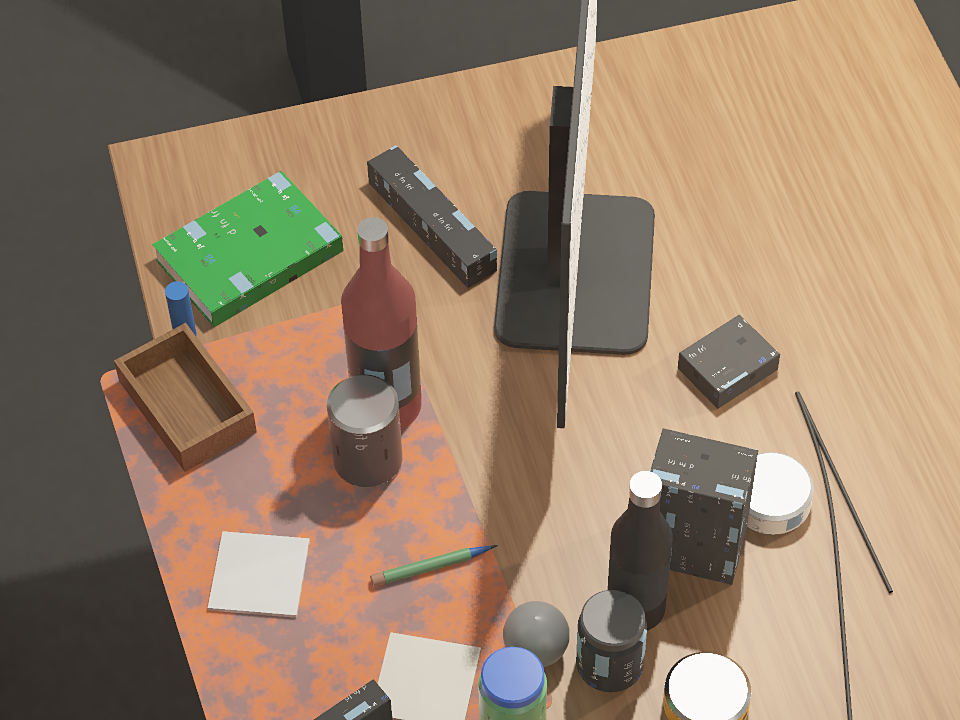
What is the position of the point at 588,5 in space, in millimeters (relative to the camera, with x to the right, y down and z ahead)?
(107, -348, 2318)

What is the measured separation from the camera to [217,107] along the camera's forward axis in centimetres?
396.7

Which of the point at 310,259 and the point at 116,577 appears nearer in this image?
the point at 310,259

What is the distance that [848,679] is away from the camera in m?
2.35

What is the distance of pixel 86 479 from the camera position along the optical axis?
3539 mm

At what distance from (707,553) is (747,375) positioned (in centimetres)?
24.2

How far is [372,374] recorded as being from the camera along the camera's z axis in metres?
2.45

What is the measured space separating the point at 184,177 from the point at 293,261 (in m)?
0.20

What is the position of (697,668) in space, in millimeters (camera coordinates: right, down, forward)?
(214, 304, 2325)

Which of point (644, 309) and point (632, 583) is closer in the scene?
point (632, 583)

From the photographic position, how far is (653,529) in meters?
2.26

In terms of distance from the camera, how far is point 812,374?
8.438 ft

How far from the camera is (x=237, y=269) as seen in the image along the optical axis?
263.1cm

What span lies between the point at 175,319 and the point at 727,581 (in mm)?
663

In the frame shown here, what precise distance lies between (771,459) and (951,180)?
473 mm

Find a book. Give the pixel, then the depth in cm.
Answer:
(248, 248), 264.8 cm

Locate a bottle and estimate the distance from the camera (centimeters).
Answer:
(642,548), 226.7 centimeters

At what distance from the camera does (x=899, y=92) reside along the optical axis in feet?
9.21

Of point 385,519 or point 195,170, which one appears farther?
point 195,170
